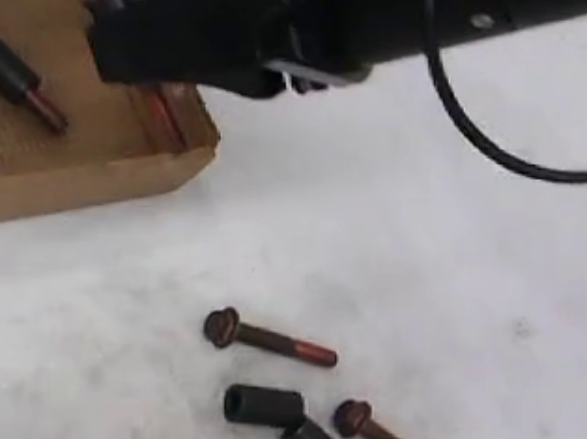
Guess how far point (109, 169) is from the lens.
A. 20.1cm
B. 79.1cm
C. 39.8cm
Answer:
C. 39.8cm
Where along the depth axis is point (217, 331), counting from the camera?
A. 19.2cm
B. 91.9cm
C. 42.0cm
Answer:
C. 42.0cm
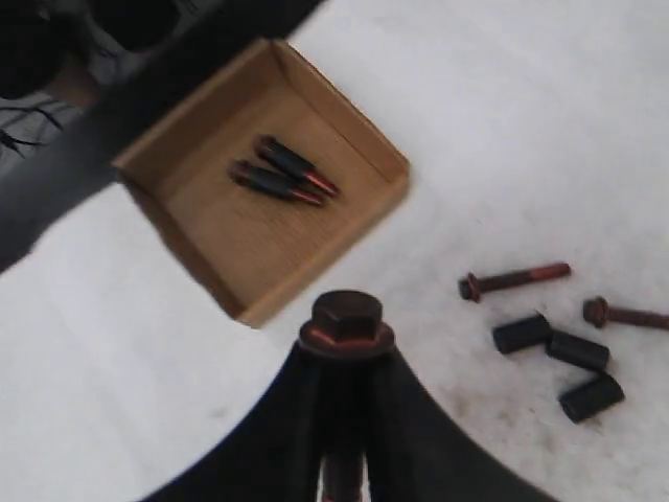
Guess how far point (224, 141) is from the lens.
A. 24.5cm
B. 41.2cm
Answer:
B. 41.2cm
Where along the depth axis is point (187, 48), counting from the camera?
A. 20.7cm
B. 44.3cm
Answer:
B. 44.3cm
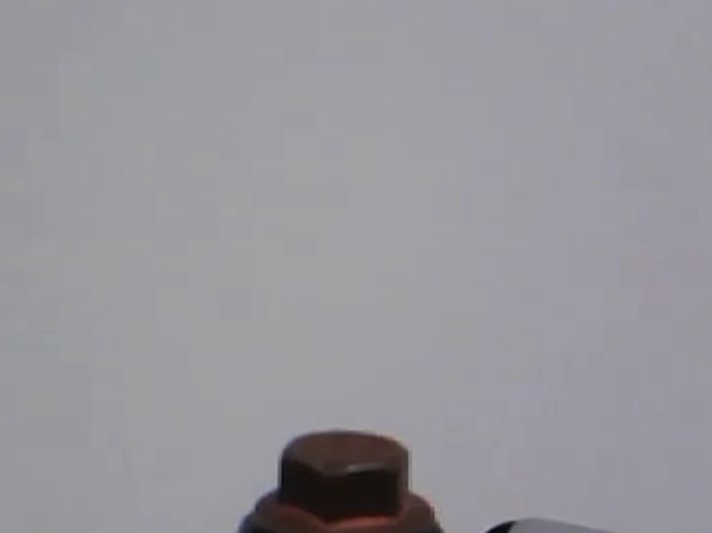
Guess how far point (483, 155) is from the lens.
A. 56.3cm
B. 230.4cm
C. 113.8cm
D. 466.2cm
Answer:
A. 56.3cm
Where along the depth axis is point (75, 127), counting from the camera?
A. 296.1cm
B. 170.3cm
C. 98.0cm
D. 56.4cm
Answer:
D. 56.4cm
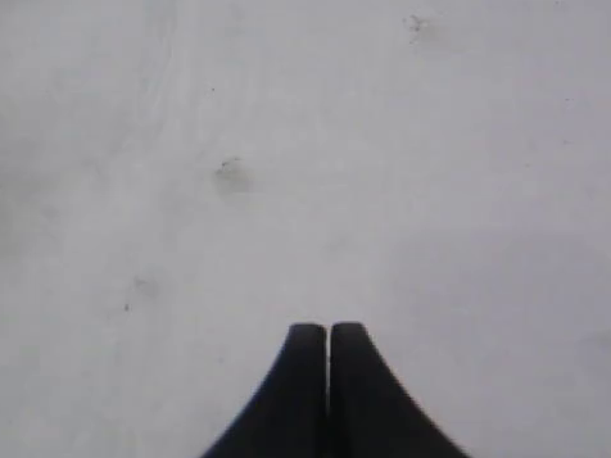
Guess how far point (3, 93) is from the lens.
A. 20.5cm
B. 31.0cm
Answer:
B. 31.0cm
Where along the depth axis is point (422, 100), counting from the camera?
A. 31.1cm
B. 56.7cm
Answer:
A. 31.1cm
